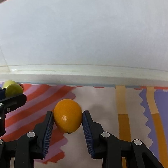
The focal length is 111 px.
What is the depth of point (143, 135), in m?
0.163
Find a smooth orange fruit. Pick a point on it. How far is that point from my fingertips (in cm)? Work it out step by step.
Where the fingertips would meet: at (68, 114), depth ≈ 12.9 cm
Smooth orange fruit: at (68, 118), depth ≈ 10.7 cm
Ahead = object depth - fingertip depth = 10.7 - 12.9 = -2.2 cm
Right of the fingertips ≈ -0.1 cm
Down from the fingertips ≈ -0.2 cm
Distance = √(ahead² + right² + down²) = √((-2.2)² + (-0.1)² + (-0.2)²) = 2.2 cm
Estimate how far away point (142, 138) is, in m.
0.160
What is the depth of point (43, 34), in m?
0.220
